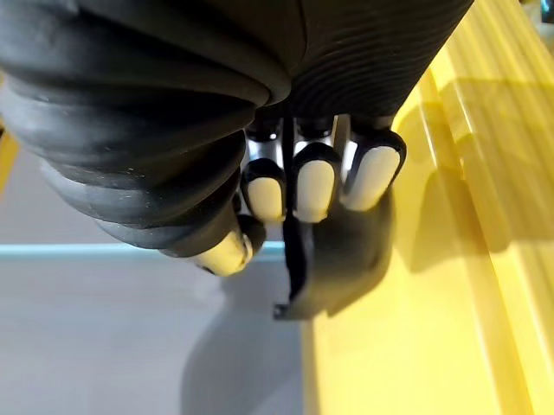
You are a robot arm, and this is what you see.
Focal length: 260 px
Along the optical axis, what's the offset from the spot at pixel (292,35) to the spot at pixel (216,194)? 0.021m
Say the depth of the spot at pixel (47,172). 0.053m
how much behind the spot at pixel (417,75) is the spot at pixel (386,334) 0.078m
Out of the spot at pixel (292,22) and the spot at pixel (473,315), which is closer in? the spot at pixel (292,22)
